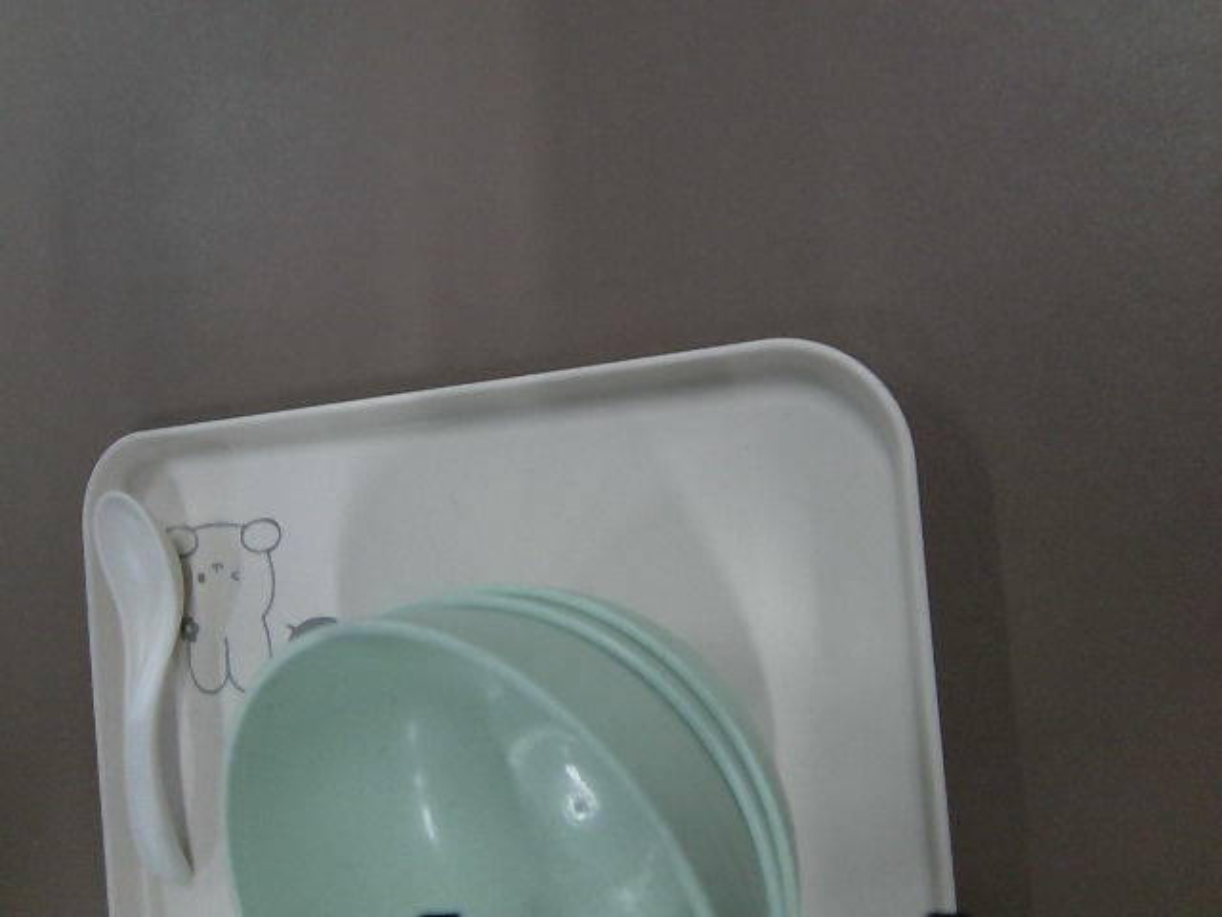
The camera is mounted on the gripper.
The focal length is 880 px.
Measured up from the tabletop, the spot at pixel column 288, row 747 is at 2.8in.
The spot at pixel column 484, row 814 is 1.5in above the tabletop.
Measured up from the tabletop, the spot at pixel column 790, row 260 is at 0.0in.
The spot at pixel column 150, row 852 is 0.7in above the tabletop.
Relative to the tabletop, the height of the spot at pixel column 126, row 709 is 0.6in.
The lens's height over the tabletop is 9.4in.
